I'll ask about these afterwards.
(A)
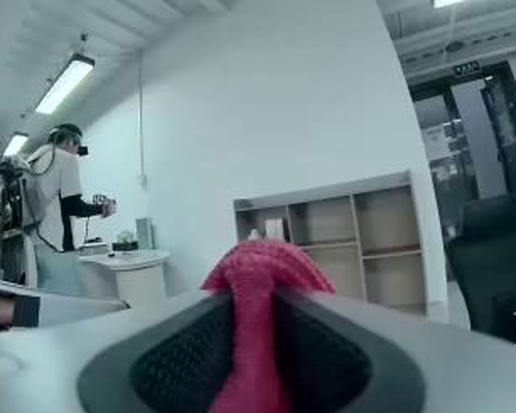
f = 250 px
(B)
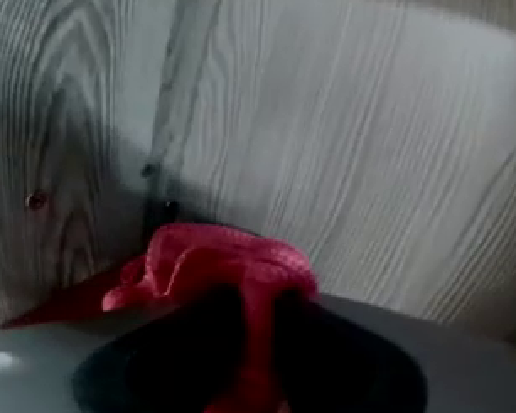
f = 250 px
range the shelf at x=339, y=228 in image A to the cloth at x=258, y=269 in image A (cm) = 120
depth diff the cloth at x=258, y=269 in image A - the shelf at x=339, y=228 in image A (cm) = -112
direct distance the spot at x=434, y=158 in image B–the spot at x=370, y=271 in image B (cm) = 7
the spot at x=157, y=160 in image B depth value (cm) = 15
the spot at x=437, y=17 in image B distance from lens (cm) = 8
